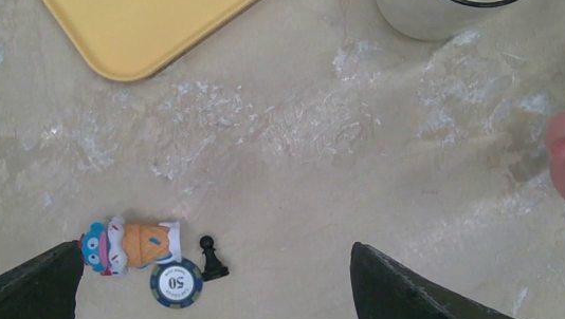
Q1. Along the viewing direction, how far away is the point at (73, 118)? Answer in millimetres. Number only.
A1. 335

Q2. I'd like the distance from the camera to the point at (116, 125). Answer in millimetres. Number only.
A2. 337

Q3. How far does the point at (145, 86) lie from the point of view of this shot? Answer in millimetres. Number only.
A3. 340

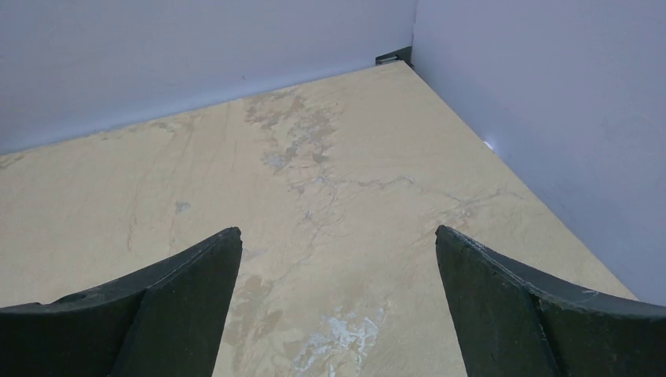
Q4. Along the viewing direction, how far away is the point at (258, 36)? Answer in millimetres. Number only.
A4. 467

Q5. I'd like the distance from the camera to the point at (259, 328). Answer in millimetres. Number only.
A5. 263

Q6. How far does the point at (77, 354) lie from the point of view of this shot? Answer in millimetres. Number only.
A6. 57

